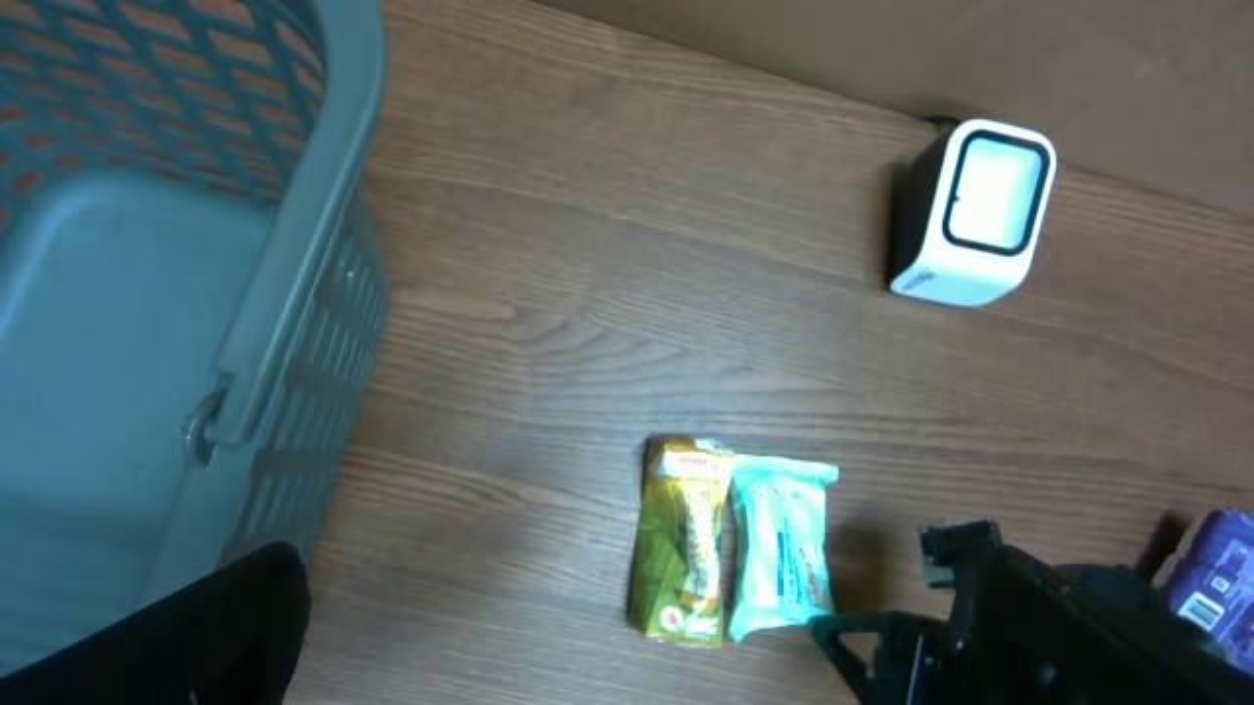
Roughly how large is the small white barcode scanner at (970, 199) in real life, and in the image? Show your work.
Actual span: about 13.9 cm
Edge pixels: (944, 303), (990, 120)
Span in the image = sqrt((990 - 944)^2 + (303 - 120)^2) = 189 px
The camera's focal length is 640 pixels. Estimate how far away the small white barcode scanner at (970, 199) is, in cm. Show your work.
Depth = focal length * actual span / span in the image = 640 * 13.9 / 189 = 47.1 cm
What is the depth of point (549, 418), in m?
0.463
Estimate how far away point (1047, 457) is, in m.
0.520
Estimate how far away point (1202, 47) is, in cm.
42.5
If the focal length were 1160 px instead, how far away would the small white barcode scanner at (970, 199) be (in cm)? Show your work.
Depth = focal length * actual span / span in the image = 1160 * 13.9 / 189 = 85.3 cm
